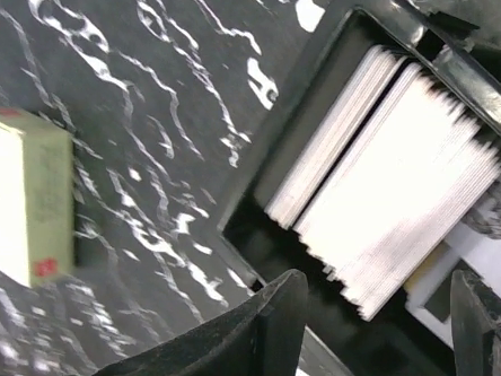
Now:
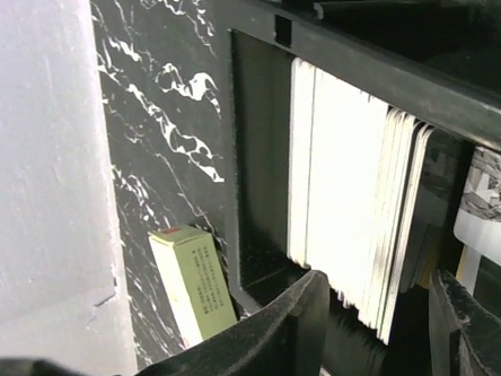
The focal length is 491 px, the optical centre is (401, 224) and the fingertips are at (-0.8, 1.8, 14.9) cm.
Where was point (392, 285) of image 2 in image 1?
[394, 272]
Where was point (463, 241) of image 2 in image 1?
[448, 242]
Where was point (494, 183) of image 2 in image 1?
[498, 208]
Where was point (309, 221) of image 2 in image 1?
[320, 194]
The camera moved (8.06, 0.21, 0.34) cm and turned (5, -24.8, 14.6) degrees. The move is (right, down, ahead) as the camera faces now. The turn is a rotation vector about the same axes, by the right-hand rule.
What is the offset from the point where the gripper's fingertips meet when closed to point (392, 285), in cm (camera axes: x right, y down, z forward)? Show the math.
Same point in image 1: (394, 272)
Lens distortion: small
Without the rotation = (394, 272) rotated by (-5, 24.8, -14.6) degrees = (639, 294)
Parallax in x = 639 - 392 = 247 px
Pixels from centre = 639 - 401 = 238 px
Depth = (focal length × move right - pixels from centre × move ahead) / parallax = (491 × 8.06 - 238 × 0.34) / 247 = (3957.46 - 80.92) / 247 = 3876.54 / 247 = 15.7 cm
Right of the camera = (x - centre x) × depth / focal length = (392 - 401) × 15.7 / 491 = -0.3 cm
Down from the camera = (y - centre y) × depth / focal length = (285 - 224) × 15.7 / 491 = 2.0 cm
From the fingertips = (right, down, depth) - fingertips = (-0.3, 2.0, 15.7) - (-0.8, 1.8, 14.9) = (0.5, 0.2, 0.8) cm
Between the fingers? yes
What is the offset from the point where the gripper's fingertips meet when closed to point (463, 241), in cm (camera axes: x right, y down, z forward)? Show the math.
Same point in image 1: (448, 242)
Lens distortion: small
Without the rotation = (448, 242) rotated by (-5, 24.8, -14.6) degrees = (696, 247)
Parallax in x = 696 - 463 = 233 px
Pixels from centre = 696 - 401 = 295 px
Depth = (focal length × move right - pixels from centre × move ahead) / parallax = (491 × 8.06 - 295 × 0.34) / 233 = (3957.46 - 100.3) / 233 = 3857.16 / 233 = 16.6 cm
Right of the camera = (x - centre x) × depth / focal length = (463 - 401) × 16.6 / 491 = 2.1 cm
Down from the camera = (y - centre y) × depth / focal length = (241 - 224) × 16.6 / 491 = 0.6 cm
From the fingertips = (right, down, depth) - fingertips = (2.1, 0.6, 16.6) - (-0.8, 1.8, 14.9) = (2.9, -1.2, 1.7) cm
Between the fingers? no
